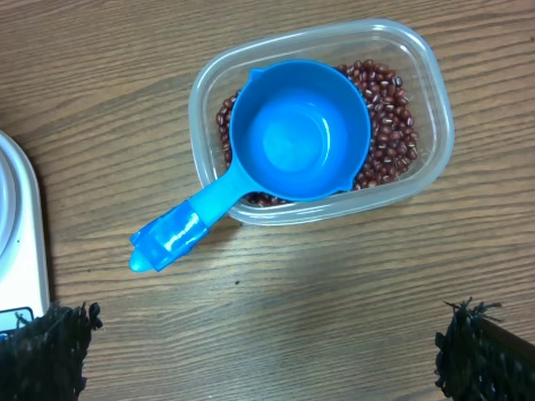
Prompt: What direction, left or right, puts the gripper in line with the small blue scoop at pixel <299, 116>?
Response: right

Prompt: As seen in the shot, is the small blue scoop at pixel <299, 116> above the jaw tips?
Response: yes

